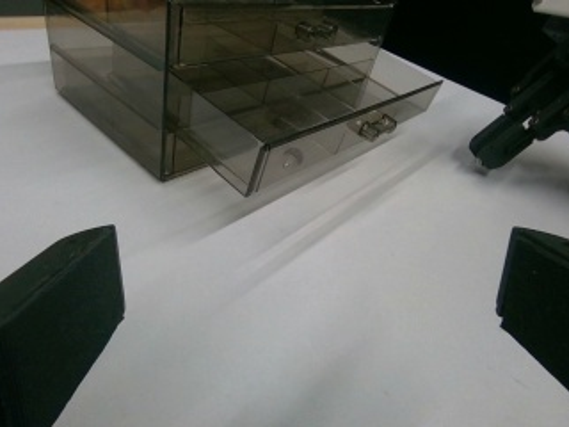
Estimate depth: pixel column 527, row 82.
345 mm.

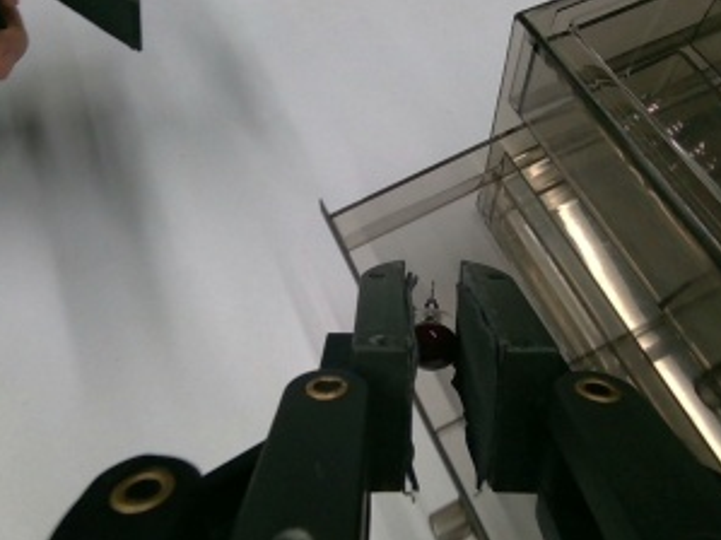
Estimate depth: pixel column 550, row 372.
69 mm.

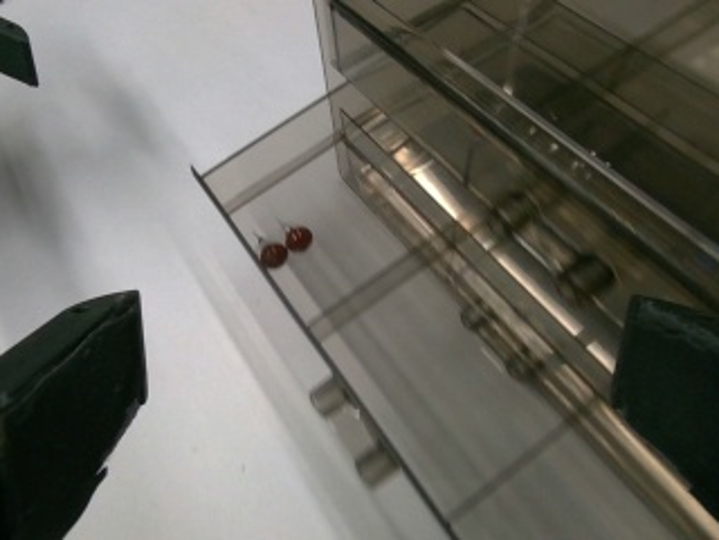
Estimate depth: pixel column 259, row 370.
213 mm.

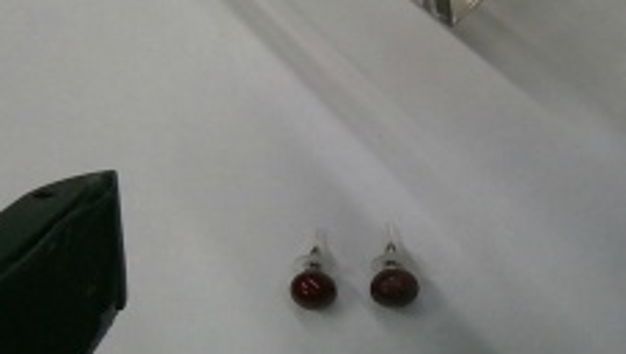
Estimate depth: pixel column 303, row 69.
175 mm.

